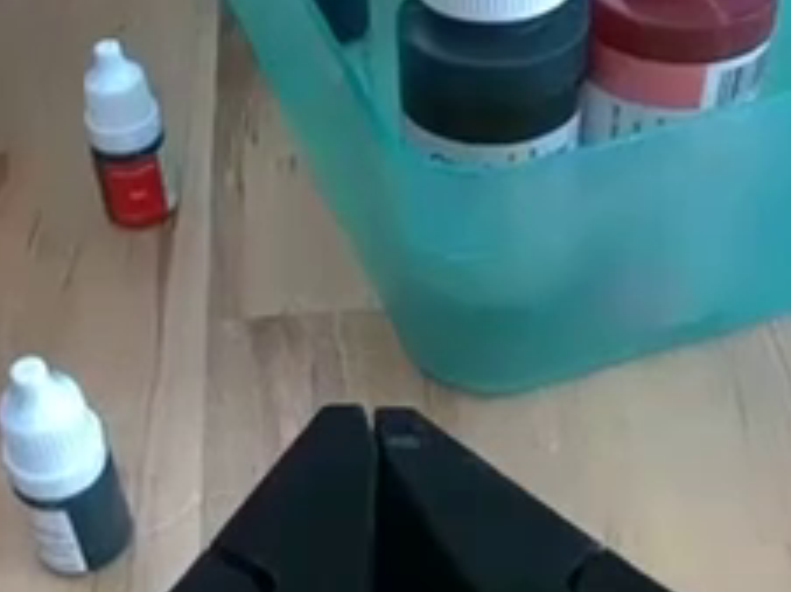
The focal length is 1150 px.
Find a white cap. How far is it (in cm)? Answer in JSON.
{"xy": [54, 429], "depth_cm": 19.6}
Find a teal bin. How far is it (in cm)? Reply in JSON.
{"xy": [568, 264], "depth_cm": 20.8}
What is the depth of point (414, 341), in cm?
23.9
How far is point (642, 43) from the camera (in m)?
0.202
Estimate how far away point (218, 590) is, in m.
0.069
